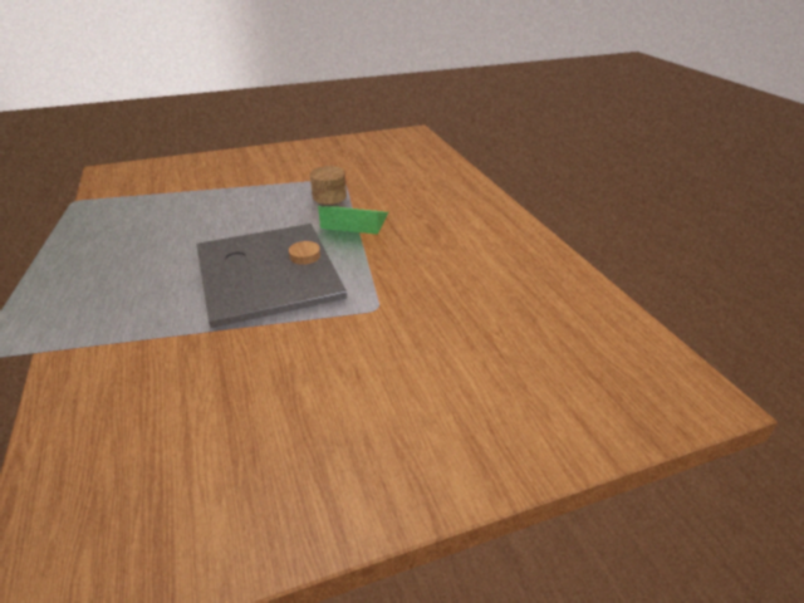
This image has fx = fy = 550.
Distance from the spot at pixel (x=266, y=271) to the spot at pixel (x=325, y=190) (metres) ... 0.21
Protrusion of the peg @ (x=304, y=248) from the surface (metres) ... 0.01
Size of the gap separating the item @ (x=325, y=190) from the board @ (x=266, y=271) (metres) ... 0.08
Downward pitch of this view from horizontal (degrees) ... 36
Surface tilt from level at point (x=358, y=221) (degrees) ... 90
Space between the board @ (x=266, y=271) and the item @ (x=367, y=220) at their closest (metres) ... 0.01
